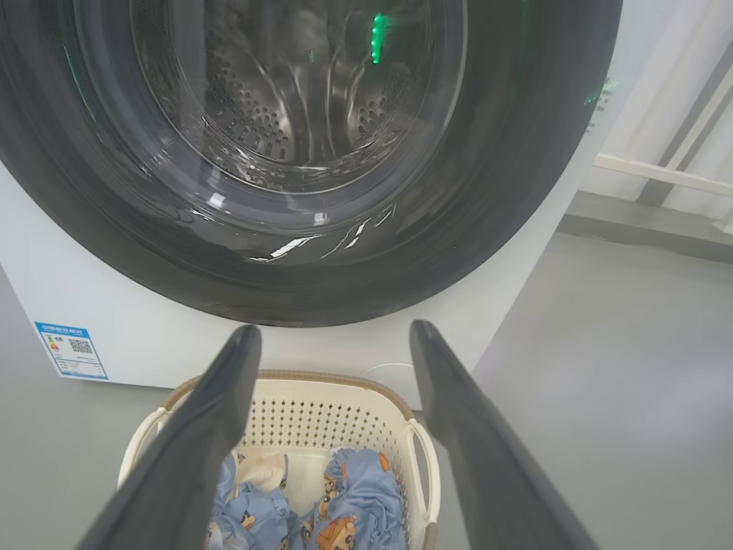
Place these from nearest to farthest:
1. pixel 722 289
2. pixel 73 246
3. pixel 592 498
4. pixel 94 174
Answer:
1. pixel 94 174
2. pixel 73 246
3. pixel 592 498
4. pixel 722 289

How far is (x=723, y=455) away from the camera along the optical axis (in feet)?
2.111

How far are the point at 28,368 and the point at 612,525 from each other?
2.779 feet

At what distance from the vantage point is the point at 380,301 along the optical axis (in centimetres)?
36.7

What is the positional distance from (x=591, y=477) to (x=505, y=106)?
1.840ft

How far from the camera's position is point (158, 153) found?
12.54 inches

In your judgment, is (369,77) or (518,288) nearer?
(369,77)

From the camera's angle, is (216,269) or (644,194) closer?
(216,269)

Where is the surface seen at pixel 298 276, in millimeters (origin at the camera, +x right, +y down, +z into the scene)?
(-65, 2, 357)

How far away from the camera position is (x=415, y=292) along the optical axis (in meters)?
0.361

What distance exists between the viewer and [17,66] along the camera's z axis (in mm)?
240

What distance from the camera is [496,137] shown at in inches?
11.14

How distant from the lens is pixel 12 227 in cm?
34.2

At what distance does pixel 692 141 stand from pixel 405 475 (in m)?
1.313

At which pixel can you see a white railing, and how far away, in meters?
(697, 184), 1.203 meters

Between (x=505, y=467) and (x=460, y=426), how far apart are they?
13mm

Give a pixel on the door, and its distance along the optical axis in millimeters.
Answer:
(469, 228), 324 millimeters

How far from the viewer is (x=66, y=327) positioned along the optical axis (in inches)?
17.13

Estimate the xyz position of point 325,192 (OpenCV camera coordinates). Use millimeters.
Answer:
(-41, -82, 371)
